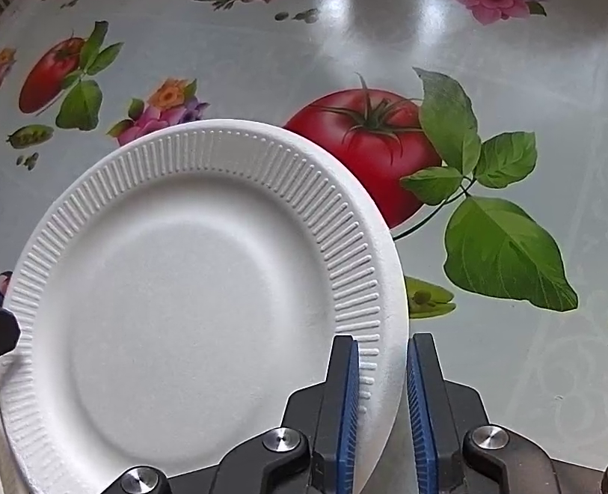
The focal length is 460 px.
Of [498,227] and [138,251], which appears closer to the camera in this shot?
[498,227]

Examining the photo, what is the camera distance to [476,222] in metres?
0.151

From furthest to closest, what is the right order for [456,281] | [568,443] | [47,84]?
[47,84] → [456,281] → [568,443]

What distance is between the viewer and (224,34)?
9.07 inches

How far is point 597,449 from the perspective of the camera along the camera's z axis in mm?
111

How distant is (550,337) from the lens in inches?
5.10

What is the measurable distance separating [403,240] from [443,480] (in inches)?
3.80

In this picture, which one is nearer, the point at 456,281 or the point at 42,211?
the point at 456,281

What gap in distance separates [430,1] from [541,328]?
0.164 m

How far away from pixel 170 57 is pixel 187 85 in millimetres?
32

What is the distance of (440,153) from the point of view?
0.541 feet

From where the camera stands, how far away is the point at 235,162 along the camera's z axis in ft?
0.570

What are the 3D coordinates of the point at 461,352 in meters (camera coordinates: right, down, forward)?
(0.049, 0.034, 0.137)

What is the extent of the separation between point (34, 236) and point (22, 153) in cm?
10.1

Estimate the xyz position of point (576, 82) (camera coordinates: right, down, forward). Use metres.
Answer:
(0.112, -0.069, 0.159)

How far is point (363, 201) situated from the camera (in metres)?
0.147

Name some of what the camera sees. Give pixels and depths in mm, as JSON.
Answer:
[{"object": "white foam plate", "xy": [197, 313], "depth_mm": 165}]

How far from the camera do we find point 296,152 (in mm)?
162
